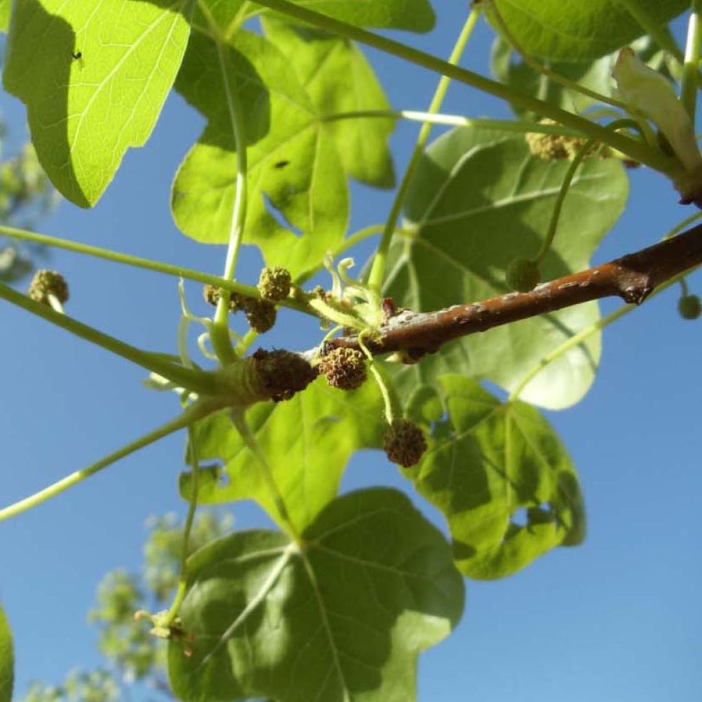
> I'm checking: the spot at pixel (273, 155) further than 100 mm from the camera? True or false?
true
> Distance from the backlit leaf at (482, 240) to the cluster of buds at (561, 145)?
37 mm
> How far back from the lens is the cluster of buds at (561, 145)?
211 mm
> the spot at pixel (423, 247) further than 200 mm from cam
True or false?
true
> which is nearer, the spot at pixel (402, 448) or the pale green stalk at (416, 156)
the spot at pixel (402, 448)
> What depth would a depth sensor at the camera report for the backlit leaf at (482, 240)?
243 mm
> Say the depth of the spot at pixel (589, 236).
238 mm
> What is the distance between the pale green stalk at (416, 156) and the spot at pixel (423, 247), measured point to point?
37 mm
